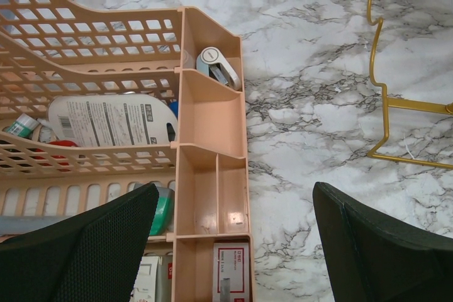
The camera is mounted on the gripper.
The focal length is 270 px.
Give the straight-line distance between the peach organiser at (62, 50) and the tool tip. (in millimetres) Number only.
338
